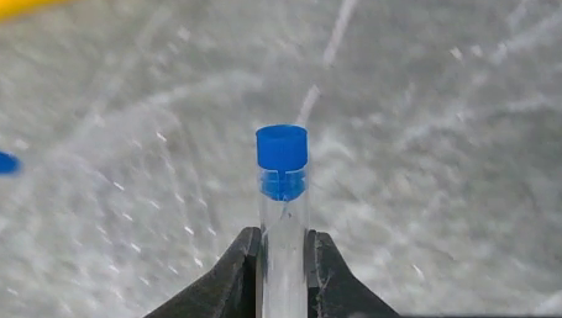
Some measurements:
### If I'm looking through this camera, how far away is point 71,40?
0.389 m.

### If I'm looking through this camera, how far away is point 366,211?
0.292 m.

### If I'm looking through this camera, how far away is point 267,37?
0.334 m.

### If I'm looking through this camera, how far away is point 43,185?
0.375 m.

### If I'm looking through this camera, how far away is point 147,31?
0.367 m.

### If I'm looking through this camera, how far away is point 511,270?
0.261 m.

